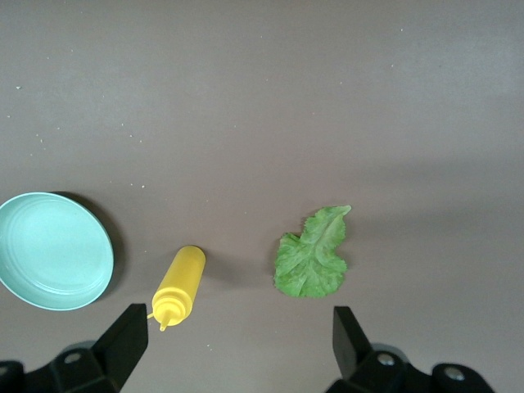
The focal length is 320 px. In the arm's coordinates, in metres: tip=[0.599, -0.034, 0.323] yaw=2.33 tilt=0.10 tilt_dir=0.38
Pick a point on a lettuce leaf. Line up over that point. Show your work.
Lettuce leaf: pixel (309, 270)
Where the gripper would land: (262, 192)
Error right in the picture ≈ 0.073 m
Error up in the picture ≈ -0.125 m
Picture right, in the arm's axes = (cos(yaw), sin(yaw)) = (cos(2.33), sin(2.33)) = (-0.688, 0.725)
Picture up, in the arm's axes = (-sin(yaw), cos(yaw)) = (-0.725, -0.688)
Move = error right × picture right + error up × picture up = 0.073 × (-0.688, 0.725) + (-0.125) × (-0.725, -0.688) = (0.040, 0.139) m
Target = tip + move = (0.599, -0.034) + (0.040, 0.139) = (0.639, 0.105) m
Length of the move = √(0.040² + 0.139²) = 0.145 m
Lined up already (within 0.02 m)? 0.145 ≥ 0.02, so no
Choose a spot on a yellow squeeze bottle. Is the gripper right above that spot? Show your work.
Yellow squeeze bottle: pixel (173, 298)
Where the gripper would land: (262, 192)
Error right in the picture ≈ -0.097 m
Error up in the picture ≈ -0.093 m
Picture right, in the arm's axes = (cos(yaw), sin(yaw)) = (cos(2.33), sin(2.33)) = (-0.688, 0.725)
Picture up, in the arm's axes = (-sin(yaw), cos(yaw)) = (-0.725, -0.688)
Move = error right × picture right + error up × picture up = -0.097 × (-0.688, 0.725) + (-0.093) × (-0.725, -0.688) = (0.134, -0.006) m
Target = tip + move = (0.599, -0.034) + (0.134, -0.006) = (0.733, -0.040) m
Length of the move = √(0.134² + (-0.006)²) = 0.134 m
Lined up (within 0.02 m)? 0.134 ≥ 0.02, so no
